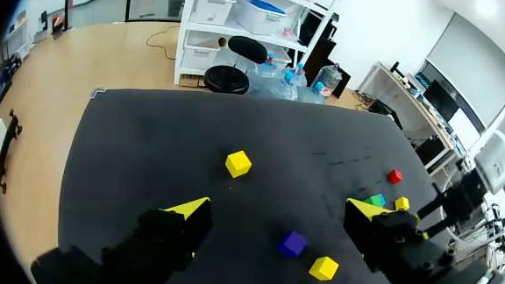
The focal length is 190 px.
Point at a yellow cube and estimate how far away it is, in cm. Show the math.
Location: (238, 163)
Edges: (232, 153), (243, 174)
Span in pixels = √((243 - 232)² + (174 - 153)²) = 24 px
Physical span ≈ 4.0 cm
Depth = focal length × physical span / span in pixels = 190 × 4.0 / 24 = 31.7 cm
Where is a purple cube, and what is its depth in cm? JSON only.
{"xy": [293, 244], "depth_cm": 23.3}
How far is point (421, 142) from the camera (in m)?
2.246
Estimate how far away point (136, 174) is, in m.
0.225
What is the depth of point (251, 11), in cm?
119.8
